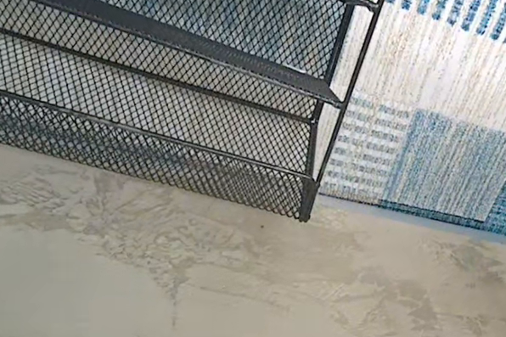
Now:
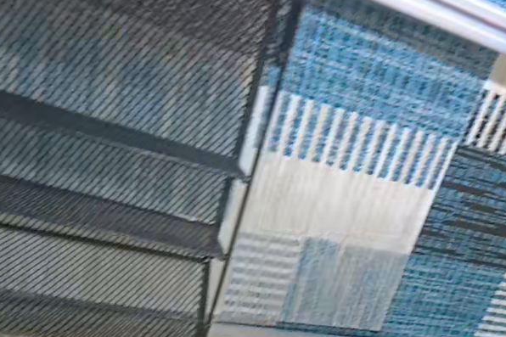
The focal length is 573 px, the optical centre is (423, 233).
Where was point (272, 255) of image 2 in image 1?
[379, 125]
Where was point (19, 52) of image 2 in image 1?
out of view
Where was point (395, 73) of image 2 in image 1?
out of view
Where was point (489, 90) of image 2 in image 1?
out of view
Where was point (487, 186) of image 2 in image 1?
out of view
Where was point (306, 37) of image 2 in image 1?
out of view
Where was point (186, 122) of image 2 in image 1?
out of view
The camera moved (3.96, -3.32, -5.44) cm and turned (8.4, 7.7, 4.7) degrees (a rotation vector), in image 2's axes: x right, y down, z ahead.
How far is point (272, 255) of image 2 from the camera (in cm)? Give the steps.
In image 1: (379, 125)
Lens distortion: small, but non-square pixels can throw off triangulation
Estimated depth ~ 62.9 cm
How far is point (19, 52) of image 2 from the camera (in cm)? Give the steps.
In image 1: out of view, so can't triangulate
Estimated depth ~ 45.9 cm
